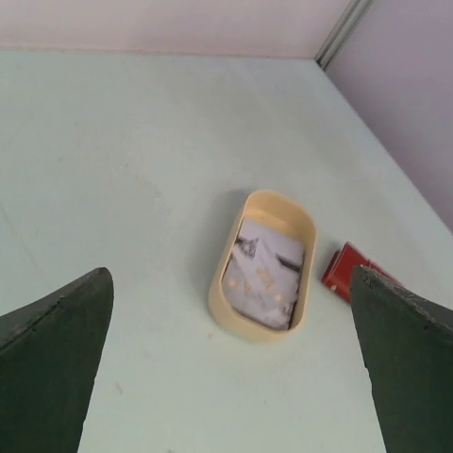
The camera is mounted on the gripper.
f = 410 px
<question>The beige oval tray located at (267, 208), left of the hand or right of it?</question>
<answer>right</answer>
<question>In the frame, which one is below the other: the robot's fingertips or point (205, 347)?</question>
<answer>point (205, 347)</answer>
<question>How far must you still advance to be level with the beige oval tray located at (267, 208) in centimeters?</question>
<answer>28.0</answer>
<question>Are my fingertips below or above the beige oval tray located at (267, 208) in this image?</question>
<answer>below</answer>
